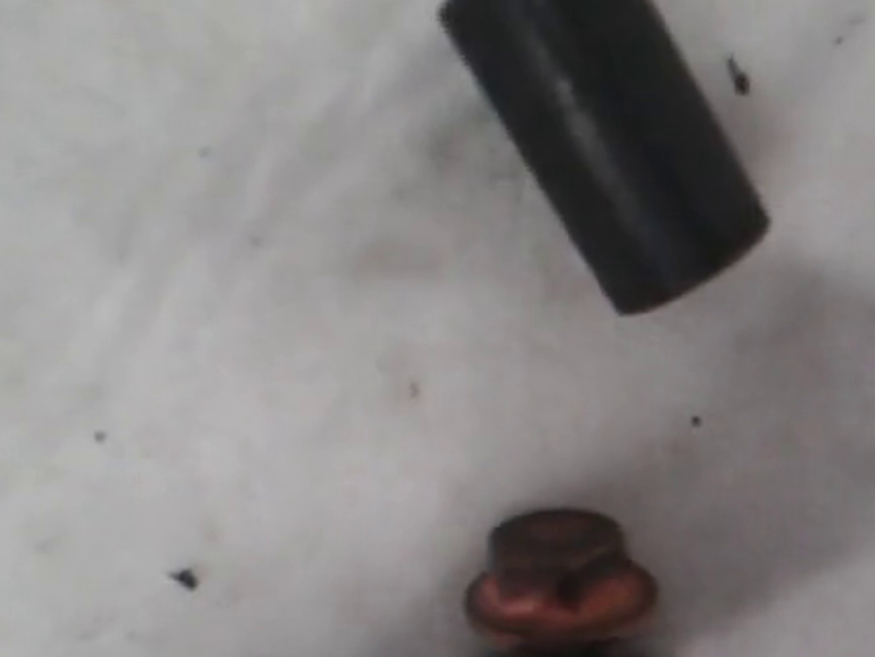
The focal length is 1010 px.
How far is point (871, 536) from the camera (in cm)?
13.2
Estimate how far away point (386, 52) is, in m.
0.108
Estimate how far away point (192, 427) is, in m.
0.114
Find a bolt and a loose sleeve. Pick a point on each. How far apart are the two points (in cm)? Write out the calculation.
Bolt: pixel (561, 590), depth ≈ 10.5 cm
Loose sleeve: pixel (604, 147), depth ≈ 9.7 cm
Gap in the image plane ≈ 4.4 cm
Depth gap = 10.5 - 9.7 = 0.8 cm
Distance = √(gap in the image plane² + depth gap²) = √(4.4² + 0.8²) = 4.5 cm
